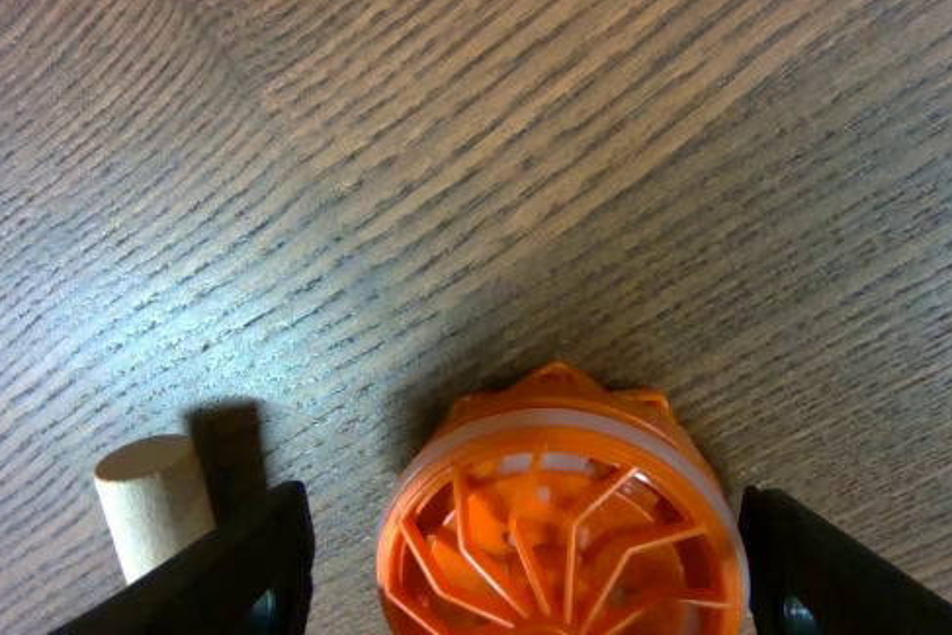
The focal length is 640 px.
What is the distance between the camera and the orange lattice wheel? 8 cm
